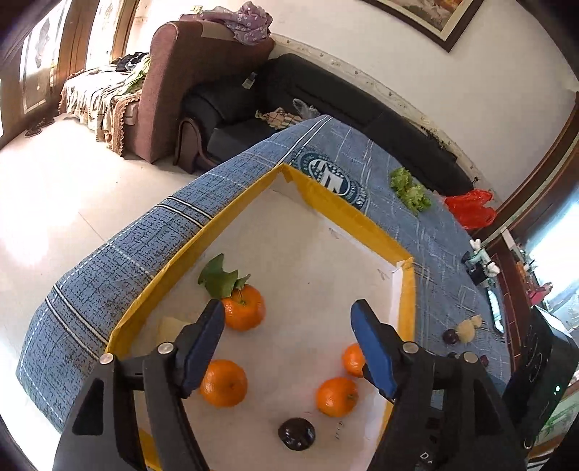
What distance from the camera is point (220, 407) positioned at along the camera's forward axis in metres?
0.11

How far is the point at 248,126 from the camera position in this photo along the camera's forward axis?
3.626ft

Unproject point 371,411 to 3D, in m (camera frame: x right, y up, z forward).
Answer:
(0.083, -0.167, 0.164)

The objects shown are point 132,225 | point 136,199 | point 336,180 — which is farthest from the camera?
point 136,199

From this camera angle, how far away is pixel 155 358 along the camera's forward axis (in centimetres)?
6.2

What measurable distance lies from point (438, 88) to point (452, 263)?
1480 millimetres

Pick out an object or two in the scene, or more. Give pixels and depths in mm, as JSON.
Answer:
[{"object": "leafy mandarin", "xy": [243, 307], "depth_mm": 156}, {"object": "dark plum", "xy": [297, 434], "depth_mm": 115}, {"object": "blue plaid cloth", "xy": [109, 261], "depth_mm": 141}]

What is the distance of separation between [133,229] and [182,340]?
15.1 centimetres

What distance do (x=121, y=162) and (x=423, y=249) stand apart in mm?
1608

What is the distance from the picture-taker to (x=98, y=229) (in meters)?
0.81

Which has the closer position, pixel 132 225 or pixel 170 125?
pixel 132 225

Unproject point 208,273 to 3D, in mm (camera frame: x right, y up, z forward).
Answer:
(-65, -24, 173)

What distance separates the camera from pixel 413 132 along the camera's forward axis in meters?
1.21

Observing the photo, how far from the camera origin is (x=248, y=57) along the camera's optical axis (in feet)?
3.39

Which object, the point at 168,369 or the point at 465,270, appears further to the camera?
the point at 465,270

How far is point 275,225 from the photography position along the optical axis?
0.25 metres

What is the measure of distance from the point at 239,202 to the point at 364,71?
1.66m

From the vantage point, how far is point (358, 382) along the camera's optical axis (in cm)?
18.1
